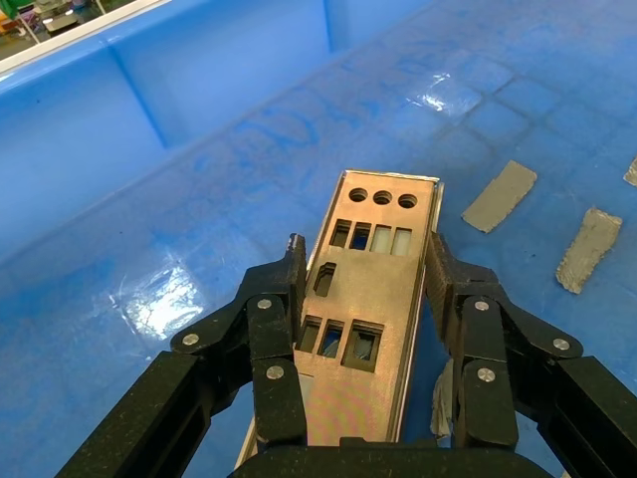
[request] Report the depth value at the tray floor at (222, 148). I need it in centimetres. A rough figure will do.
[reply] 27 cm
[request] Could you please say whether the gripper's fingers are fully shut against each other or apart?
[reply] The gripper's fingers are apart, with an object between them.
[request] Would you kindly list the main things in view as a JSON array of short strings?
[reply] ["black robot gripper", "metal panel with cut-out holes", "blue tray", "grey tape strips"]
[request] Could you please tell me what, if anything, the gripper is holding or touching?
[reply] The gripper has its fingers on either side of a long metal panel with several cut-out holes.
